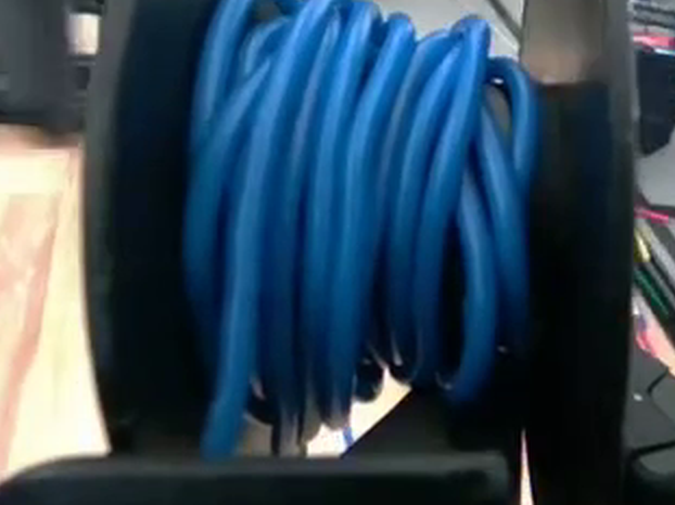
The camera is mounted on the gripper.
depth check: the spot at [409, 176] beyond the spot at [9, 276]? (yes/no)

no

Tell me the distance from the camera to the spot at [35, 7]. Give it in centimeters. Roughly is fine.

About 11 centimetres.

What's the distance to the spot at [181, 477] from the camera position (centimeters)? Roughly is fine.

Looks like 4 centimetres.

how far apart the spot at [409, 176] and the spot at [181, 477]
Give it in centimeters. Roughly is fine.

Around 4 centimetres.

